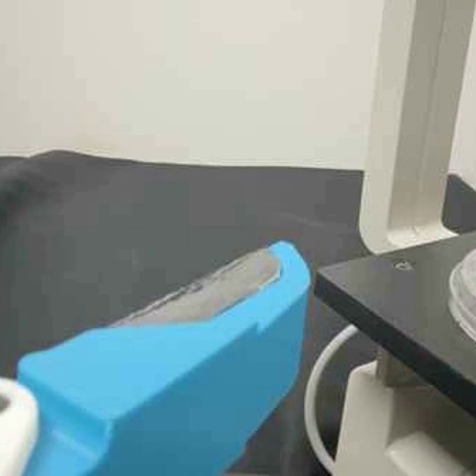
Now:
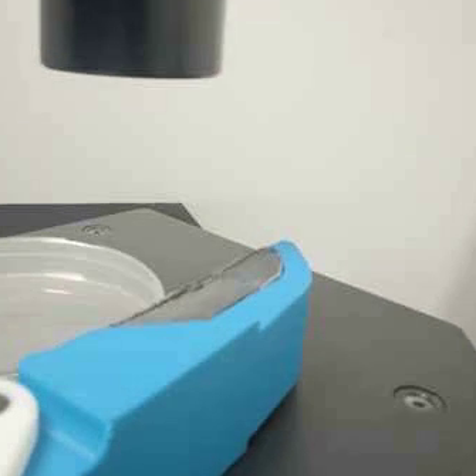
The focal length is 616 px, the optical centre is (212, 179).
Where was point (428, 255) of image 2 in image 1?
out of view
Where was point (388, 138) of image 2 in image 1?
out of view
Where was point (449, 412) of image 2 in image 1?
out of view
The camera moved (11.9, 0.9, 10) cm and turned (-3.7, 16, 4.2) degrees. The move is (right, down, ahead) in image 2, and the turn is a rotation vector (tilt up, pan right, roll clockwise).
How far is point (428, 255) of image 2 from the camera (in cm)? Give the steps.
Same point in image 1: out of view, so can't triangulate
Estimated depth ≈ 53.4 cm
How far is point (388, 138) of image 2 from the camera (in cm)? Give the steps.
Same point in image 1: out of view, so can't triangulate
Estimated depth ≈ 56.3 cm
